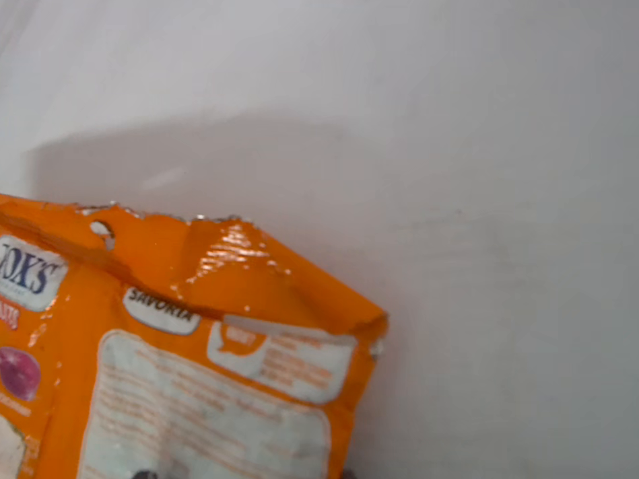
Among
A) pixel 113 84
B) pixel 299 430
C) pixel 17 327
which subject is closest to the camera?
pixel 299 430

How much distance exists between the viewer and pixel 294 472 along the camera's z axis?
0.076m

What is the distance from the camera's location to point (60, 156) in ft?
0.456

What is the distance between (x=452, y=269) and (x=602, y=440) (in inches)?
1.36

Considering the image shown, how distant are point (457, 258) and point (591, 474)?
1.54 inches

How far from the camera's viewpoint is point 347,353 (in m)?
0.078

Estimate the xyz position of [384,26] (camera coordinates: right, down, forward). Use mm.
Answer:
(13, -42, 99)

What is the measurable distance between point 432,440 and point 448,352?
0.66 inches

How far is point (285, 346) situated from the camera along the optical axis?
3.09 inches

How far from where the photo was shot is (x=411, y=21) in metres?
0.097

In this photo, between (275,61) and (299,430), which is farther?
(275,61)

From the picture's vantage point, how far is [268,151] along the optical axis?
0.355 ft

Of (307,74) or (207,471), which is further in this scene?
(307,74)

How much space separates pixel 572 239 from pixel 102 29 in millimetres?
136

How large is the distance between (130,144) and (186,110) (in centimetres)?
2.2

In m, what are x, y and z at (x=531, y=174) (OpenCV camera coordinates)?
(0.037, -0.011, 0.088)

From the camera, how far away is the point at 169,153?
0.120 m

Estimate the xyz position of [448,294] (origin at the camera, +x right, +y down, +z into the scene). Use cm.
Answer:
(2.4, 1.0, 9.3)

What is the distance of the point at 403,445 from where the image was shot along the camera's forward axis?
9.6cm

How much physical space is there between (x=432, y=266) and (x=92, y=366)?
75 mm

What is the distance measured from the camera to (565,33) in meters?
0.087

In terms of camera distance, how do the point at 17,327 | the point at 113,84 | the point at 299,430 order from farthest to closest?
1. the point at 113,84
2. the point at 17,327
3. the point at 299,430

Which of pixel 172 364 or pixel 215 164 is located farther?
pixel 215 164
